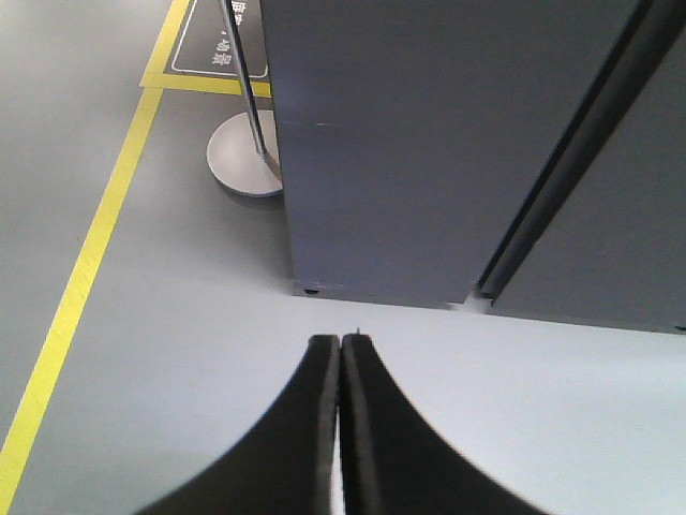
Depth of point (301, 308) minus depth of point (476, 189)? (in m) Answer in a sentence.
The offset in depth of point (301, 308) relative to point (476, 189) is 0.379 meters.
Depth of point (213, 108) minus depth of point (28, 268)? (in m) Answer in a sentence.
The offset in depth of point (213, 108) relative to point (28, 268) is 0.250 meters.
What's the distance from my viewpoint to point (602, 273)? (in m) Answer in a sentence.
In this image, the depth of point (602, 273) is roughly 0.978 meters.
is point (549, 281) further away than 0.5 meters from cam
Yes
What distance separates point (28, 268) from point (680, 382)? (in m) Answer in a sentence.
The segment joining point (28, 268) and point (680, 382) has a length of 1.447 meters.
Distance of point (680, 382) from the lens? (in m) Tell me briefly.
The depth at point (680, 382) is 1.112 meters.
